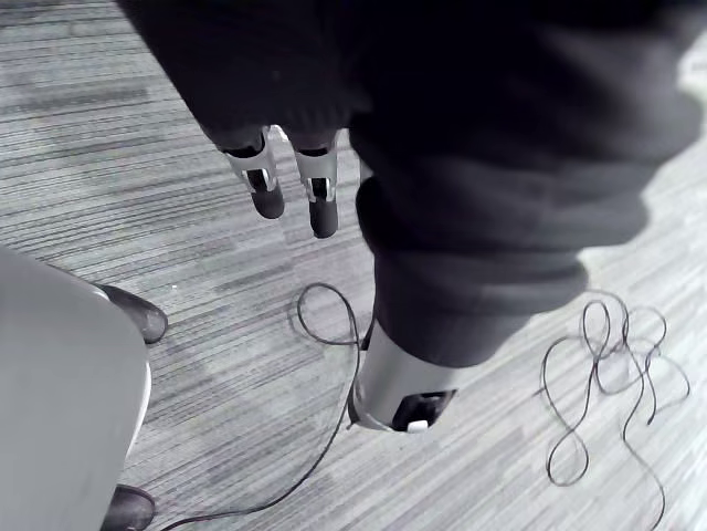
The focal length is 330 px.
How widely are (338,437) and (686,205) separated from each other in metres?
1.350

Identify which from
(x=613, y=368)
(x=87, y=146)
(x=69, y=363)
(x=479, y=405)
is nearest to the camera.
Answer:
(x=69, y=363)

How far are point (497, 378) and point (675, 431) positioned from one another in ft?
3.016

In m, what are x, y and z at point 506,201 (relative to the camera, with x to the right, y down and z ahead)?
(0.027, -0.014, 0.064)

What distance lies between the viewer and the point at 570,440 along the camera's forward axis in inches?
35.65

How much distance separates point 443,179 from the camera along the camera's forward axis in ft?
0.203

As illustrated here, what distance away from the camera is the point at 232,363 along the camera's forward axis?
0.534 meters

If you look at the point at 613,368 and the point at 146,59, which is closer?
the point at 146,59

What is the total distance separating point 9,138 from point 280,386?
1.638 feet

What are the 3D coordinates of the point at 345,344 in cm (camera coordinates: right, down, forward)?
(-3.2, 12.6, 61.2)

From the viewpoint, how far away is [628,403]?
101.5cm

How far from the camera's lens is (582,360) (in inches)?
36.01

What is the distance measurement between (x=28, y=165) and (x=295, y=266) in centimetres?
37.0

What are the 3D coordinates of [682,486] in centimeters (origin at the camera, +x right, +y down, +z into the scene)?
(117.9, 77.6, 121.2)

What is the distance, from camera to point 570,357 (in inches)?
35.21

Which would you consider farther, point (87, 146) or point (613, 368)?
point (613, 368)

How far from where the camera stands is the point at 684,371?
3.841ft

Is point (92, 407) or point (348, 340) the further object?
point (348, 340)

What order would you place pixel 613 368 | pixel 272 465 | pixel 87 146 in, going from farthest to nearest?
1. pixel 613 368
2. pixel 272 465
3. pixel 87 146

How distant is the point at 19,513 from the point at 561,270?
26.3cm

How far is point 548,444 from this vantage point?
0.868 m

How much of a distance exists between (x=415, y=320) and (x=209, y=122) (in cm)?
8.3

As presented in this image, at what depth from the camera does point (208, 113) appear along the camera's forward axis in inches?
3.70
